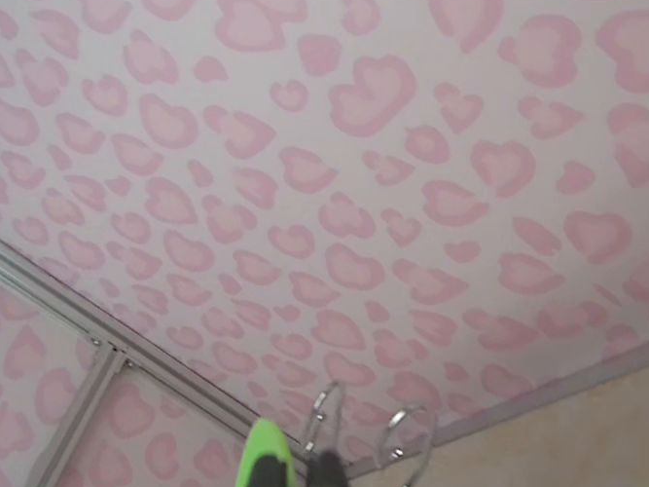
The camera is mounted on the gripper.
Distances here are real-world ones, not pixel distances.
- How far is it from the point at (60, 77) over to the point at (535, 66)? Answer in a sentence.
- In the real scene, the point at (60, 77) and the point at (535, 66) are separated by 50.2 cm, point to point.
- Which is further into the scene, the point at (11, 437) or the point at (354, 183)? Answer in a sentence.
- Between the point at (11, 437) and the point at (354, 183), the object deeper in the scene is the point at (11, 437).
- If I'm looking through this camera, how far away is the point at (535, 66)? Answer in a sentence.
- The z-distance from the camera to the point at (535, 66) is 53.5 cm.
- What is the depth value of the point at (36, 74)? Answer in a sentence.
- Looking through the camera, the point at (36, 74) is about 70.8 cm away.
- Depth estimate for the point at (60, 77), please. Answer in a sentence.
- From the lens, the point at (60, 77) is about 70.3 cm away.
